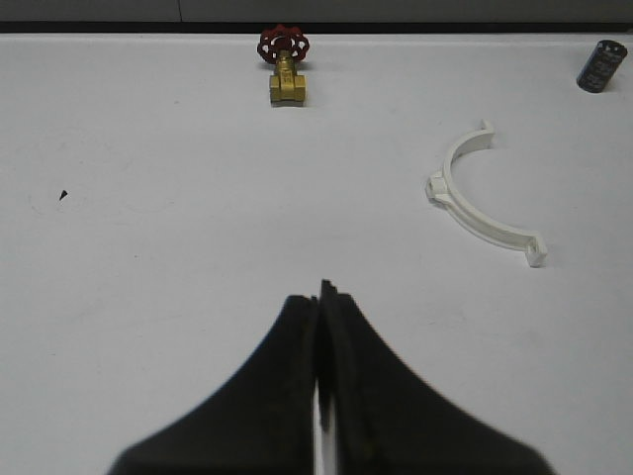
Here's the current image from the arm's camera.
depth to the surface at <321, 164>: 43.5 cm.
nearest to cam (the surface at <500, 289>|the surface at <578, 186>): The surface at <500, 289>.
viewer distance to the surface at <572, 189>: 43.2 cm.
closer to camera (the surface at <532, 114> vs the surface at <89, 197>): The surface at <89, 197>.
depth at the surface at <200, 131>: 45.1 cm.
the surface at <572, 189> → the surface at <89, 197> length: 41.1 cm.
